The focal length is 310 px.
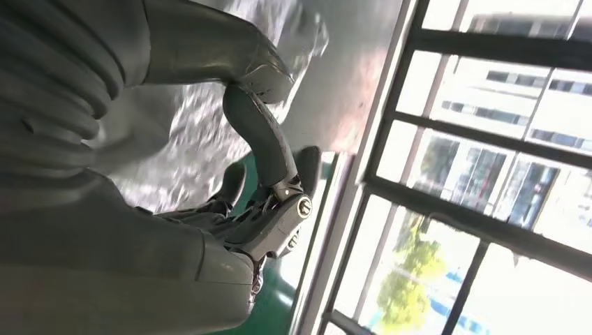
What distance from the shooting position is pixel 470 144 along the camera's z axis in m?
2.131

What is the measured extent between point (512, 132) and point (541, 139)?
163 mm

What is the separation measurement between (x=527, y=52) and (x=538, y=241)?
114.3 centimetres

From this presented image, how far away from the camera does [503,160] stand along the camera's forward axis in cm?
203.5

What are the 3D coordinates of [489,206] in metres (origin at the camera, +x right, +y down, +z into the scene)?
(1.309, 0.267, 2.100)

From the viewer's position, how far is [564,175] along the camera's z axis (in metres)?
1.870

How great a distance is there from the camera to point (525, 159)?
196.9 centimetres

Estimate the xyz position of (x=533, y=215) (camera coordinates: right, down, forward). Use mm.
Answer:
(1506, 308, 1964)

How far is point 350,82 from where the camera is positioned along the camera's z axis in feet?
1.705

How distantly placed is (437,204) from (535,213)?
1.867 feet

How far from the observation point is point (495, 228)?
2.023 metres

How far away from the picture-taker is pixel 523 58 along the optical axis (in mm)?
1858

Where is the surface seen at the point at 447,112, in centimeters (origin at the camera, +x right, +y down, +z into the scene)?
(107.8, -39.0, 221.2)

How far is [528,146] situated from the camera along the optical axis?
1.944 m

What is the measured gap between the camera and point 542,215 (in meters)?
1.937
